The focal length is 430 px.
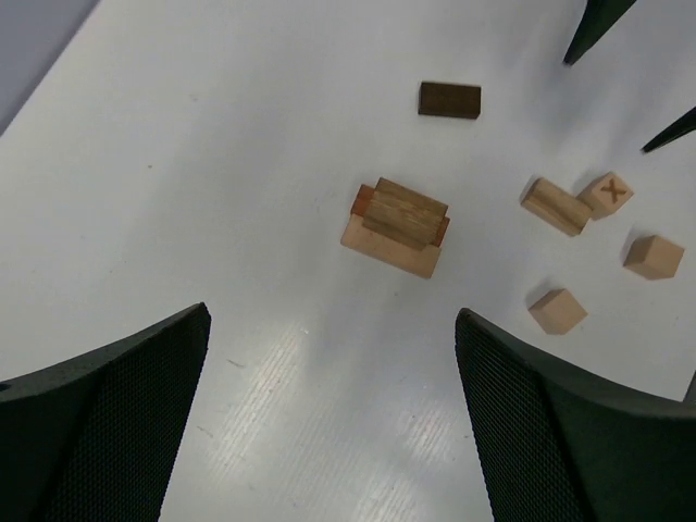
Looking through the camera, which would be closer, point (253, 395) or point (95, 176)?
point (253, 395)

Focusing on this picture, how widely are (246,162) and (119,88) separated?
0.155 metres

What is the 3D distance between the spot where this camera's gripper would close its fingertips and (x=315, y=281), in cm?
25.4

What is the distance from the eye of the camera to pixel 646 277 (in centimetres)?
40.6

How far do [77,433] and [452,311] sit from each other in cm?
35.5

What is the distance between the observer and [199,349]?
0.464 ft

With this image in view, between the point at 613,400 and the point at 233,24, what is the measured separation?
48.8 cm

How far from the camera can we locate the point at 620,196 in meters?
0.388

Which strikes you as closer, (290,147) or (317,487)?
(317,487)

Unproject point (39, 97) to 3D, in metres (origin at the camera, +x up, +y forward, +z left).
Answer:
(0.169, 0.427, 0.312)

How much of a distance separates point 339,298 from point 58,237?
10.93 inches

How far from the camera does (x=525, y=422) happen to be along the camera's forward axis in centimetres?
8.9

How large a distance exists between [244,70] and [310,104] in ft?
0.258

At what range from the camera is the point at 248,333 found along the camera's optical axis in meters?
0.394

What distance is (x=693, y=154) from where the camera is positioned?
0.427 metres

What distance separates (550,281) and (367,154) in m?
0.216

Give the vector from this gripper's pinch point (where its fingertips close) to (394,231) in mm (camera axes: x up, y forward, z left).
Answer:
(46, 217, -47)

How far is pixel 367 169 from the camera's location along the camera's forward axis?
419mm

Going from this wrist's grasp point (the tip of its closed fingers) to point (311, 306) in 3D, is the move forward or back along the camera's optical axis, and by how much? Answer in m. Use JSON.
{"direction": "forward", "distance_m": 0.249}

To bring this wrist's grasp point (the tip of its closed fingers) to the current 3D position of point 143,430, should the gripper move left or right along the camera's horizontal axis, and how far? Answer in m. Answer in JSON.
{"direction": "left", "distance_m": 0.044}

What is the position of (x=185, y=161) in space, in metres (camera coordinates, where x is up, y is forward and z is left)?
(0.101, 0.418, 0.159)

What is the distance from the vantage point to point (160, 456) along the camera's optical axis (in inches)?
4.44

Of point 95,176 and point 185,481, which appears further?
point 95,176

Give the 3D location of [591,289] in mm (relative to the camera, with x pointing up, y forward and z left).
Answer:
(-25, 405, -235)

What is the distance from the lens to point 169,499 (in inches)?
14.61
